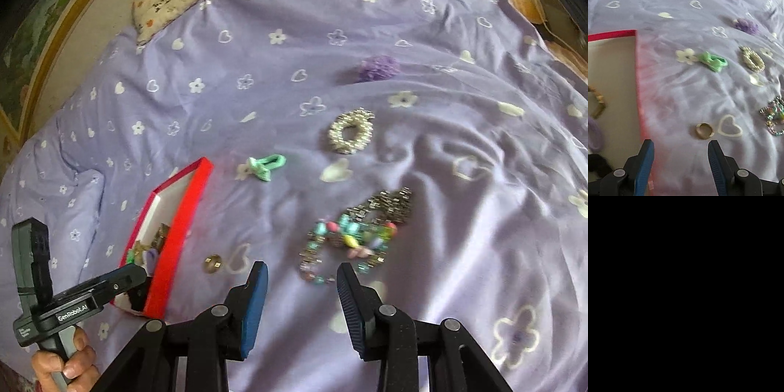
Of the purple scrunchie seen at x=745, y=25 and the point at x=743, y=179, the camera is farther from the purple scrunchie seen at x=745, y=25.
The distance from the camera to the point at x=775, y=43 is 457 millimetres.
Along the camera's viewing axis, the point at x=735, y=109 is 238 millimetres out.
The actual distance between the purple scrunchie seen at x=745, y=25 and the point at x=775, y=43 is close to 149 millimetres.
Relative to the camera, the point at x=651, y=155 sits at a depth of 103 millimetres.
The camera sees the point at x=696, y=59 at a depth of 285 millimetres.
